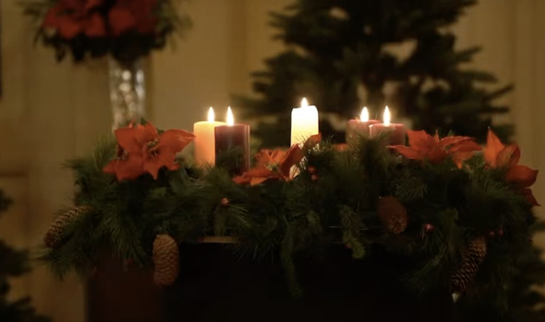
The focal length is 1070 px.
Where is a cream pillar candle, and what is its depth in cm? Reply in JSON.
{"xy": [205, 140], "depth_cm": 239.1}
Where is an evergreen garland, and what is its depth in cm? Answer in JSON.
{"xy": [312, 214], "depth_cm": 203.8}
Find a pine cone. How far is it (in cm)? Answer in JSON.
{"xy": [469, 264], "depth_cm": 204.4}
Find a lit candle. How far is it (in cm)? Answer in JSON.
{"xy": [233, 143], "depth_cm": 225.7}
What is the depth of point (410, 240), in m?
2.034
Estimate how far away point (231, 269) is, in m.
2.082
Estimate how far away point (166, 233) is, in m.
2.069
